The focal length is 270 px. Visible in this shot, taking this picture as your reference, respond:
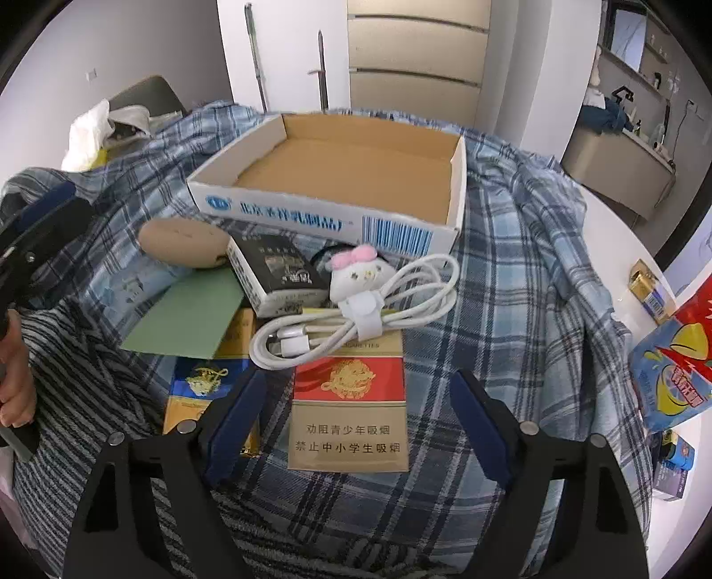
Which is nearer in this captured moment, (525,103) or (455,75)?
(455,75)

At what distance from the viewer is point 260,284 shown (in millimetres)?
146

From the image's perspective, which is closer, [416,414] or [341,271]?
[416,414]

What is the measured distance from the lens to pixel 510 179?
243 millimetres

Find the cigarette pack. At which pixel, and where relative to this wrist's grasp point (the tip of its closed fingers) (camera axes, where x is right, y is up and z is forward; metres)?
(349,412), offset (-0.004, -0.017, -0.010)

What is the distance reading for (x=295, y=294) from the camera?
0.156m

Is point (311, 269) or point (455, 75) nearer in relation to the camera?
point (311, 269)

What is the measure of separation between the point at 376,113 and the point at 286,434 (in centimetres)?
39.8

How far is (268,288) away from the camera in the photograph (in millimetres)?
146

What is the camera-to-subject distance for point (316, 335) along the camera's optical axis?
13.5 centimetres

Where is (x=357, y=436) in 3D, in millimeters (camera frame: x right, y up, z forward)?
(1, -63, 113)

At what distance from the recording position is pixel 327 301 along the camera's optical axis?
0.177m

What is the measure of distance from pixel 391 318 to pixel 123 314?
0.194 m

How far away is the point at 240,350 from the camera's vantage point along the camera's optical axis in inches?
5.54

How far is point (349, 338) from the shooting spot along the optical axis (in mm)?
127

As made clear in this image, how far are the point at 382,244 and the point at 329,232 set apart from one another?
0.134 ft

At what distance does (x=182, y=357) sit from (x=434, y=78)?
1.141 m

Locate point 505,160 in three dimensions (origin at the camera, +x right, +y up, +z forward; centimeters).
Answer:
(17.7, 16.1, 25.8)
